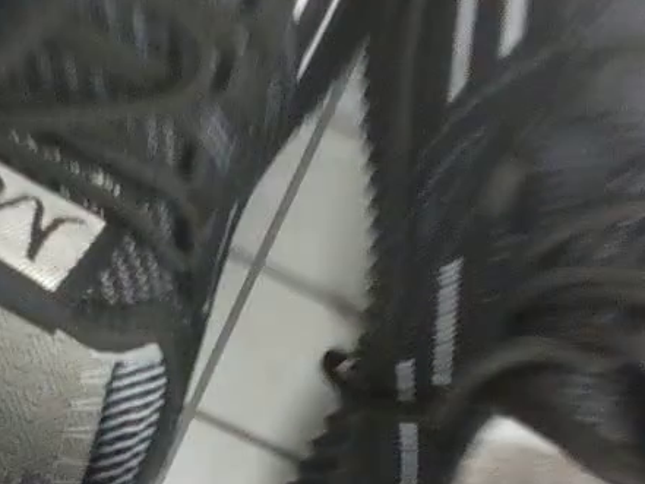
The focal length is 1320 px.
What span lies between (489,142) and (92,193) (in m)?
0.082

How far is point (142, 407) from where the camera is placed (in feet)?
0.814

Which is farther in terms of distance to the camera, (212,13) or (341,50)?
(341,50)

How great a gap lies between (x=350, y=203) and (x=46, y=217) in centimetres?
12.9

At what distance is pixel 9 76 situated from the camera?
0.769ft

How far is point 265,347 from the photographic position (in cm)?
33.2

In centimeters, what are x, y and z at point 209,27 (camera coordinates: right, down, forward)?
(-2.1, -4.0, 25.3)

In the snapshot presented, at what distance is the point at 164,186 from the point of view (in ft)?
0.773

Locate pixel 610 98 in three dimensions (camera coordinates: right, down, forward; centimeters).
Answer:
(5.3, -2.6, 26.1)

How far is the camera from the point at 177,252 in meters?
0.238

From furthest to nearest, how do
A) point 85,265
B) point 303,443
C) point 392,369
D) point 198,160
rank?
point 303,443, point 392,369, point 198,160, point 85,265

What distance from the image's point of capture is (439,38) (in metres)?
0.283

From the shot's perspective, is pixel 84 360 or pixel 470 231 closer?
pixel 470 231

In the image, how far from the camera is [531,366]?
231mm

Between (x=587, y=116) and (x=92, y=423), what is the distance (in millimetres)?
123

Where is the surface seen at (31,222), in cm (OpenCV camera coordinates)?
(-4.7, -0.3, 21.3)

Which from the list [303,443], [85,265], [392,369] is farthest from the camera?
[303,443]

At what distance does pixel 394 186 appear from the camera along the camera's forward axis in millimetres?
290

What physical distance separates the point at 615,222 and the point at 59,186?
0.325 ft

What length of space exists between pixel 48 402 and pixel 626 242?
129mm

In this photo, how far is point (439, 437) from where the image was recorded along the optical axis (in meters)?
0.249

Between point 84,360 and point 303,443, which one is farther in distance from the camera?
point 303,443

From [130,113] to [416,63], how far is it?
76 mm
